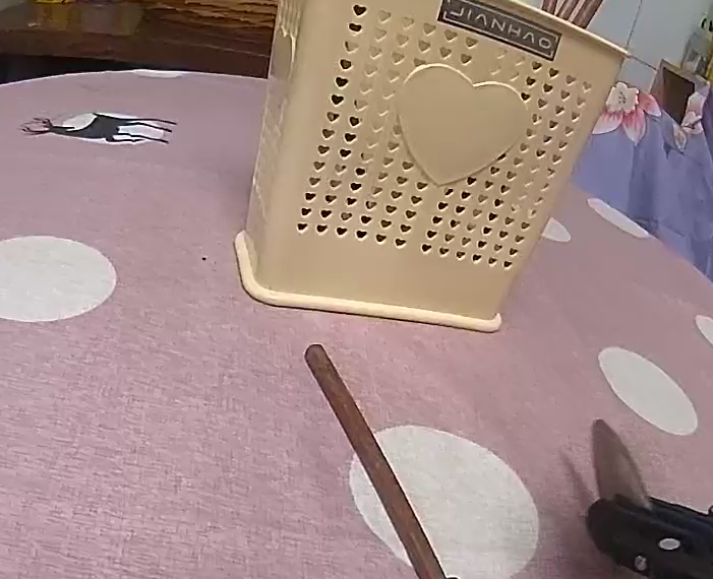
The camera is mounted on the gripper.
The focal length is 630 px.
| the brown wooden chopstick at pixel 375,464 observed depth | 8.1 inches. |
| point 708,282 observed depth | 21.8 inches. |
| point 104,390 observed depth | 7.8 inches. |
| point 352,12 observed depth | 8.2 inches. |
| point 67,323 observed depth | 8.7 inches. |
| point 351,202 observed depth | 10.3 inches. |
